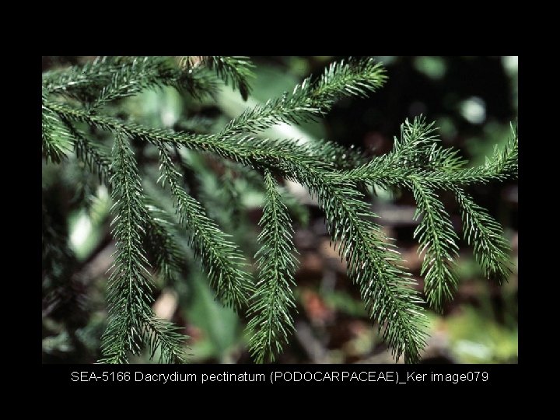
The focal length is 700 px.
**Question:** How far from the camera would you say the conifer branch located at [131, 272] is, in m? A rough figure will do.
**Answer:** 0.45 metres.

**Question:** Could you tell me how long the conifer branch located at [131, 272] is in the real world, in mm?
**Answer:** 140 millimetres.

